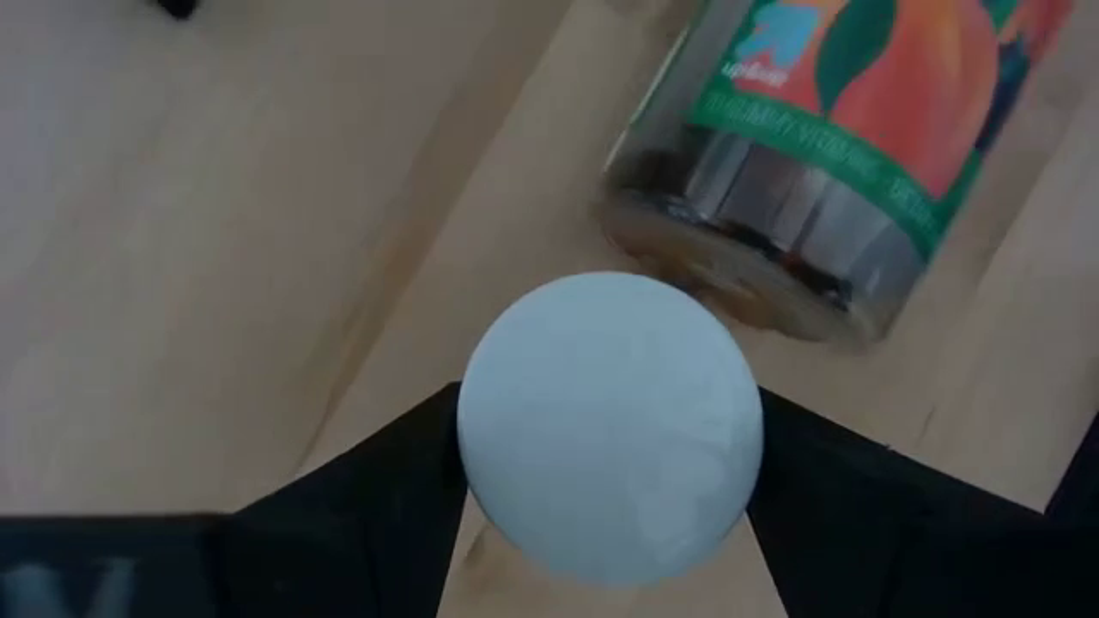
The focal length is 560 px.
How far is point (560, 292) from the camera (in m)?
0.093
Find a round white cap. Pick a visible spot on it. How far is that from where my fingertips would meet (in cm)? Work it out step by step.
Where the fingertips would meet: pixel (605, 411), depth ≈ 11.0 cm
Round white cap: pixel (610, 428), depth ≈ 8.5 cm
Forward = object depth − fingertip depth = 8.5 − 11.0 = -2.5 cm
Right of the fingertips ≈ -0.1 cm
Down from the fingertips ≈ -0.2 cm
Straight-line distance = √(forward² + right² + down²) = √((-2.5)² + (-0.1)² + (-0.2)²) = 2.5 cm
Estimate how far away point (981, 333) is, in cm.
16.3
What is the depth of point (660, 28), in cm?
14.3
